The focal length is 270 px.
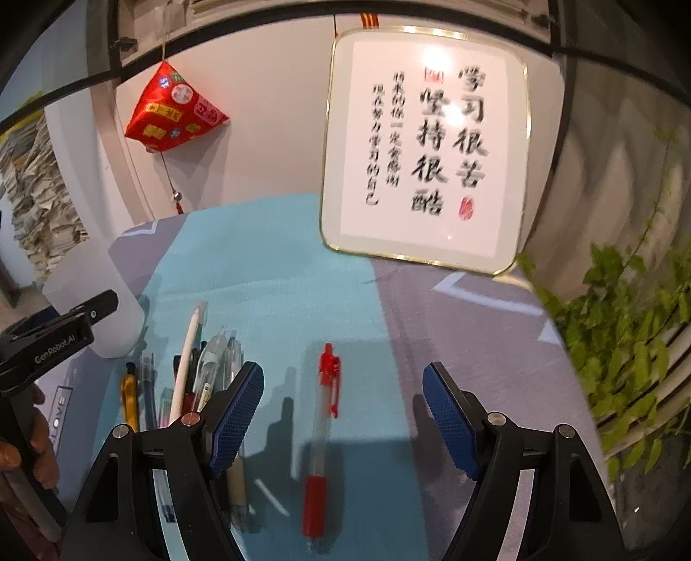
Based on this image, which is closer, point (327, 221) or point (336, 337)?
point (336, 337)

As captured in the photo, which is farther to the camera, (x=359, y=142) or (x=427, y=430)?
(x=359, y=142)

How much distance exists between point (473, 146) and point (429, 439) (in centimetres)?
23.3

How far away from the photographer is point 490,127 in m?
0.176

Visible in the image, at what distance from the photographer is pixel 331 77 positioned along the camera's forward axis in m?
0.194

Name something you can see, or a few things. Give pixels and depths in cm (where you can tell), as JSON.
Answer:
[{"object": "green plant", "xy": [626, 328]}, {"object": "framed calligraphy board", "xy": [426, 147], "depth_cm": 20.0}, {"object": "red pen", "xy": [324, 432], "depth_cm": 14.6}]

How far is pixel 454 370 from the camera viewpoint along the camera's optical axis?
0.551 ft

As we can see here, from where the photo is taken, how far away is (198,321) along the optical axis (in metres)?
0.201

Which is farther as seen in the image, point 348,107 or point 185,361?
point 348,107

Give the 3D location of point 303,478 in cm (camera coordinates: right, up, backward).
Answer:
(-2.3, -10.6, -12.5)

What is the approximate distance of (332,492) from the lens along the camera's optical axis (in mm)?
119

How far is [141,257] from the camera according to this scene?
0.938 feet

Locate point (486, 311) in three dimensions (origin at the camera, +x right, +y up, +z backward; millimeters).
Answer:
(119, -15, -200)

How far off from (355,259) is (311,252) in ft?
0.149

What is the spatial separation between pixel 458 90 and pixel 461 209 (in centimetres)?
11.6

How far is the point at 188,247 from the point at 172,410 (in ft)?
0.729

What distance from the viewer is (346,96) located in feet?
0.653

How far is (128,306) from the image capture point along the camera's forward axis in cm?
18.9
